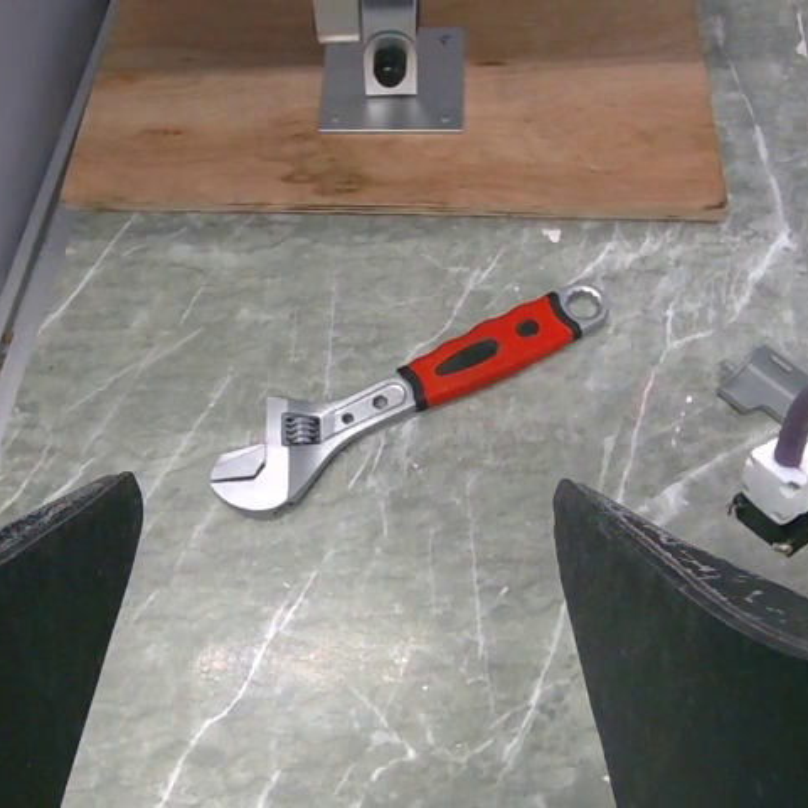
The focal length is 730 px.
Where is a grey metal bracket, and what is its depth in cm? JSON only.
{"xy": [393, 79], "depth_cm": 47.2}
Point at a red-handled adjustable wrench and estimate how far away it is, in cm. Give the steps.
Pixel: (263, 475)
Edges: (214, 490), (557, 290)
Size in pixels = sqrt((557 - 214)^2 + (490 - 290)^2) = 397 px
Real size ≈ 23.2 cm
Depth = focal length * real size / size in pixels = 730 * 23.2 / 397 = 42.7 cm
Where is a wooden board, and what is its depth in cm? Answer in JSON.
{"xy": [586, 142], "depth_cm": 48.6}
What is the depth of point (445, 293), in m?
0.46
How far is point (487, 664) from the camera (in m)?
0.37
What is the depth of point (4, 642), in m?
0.10
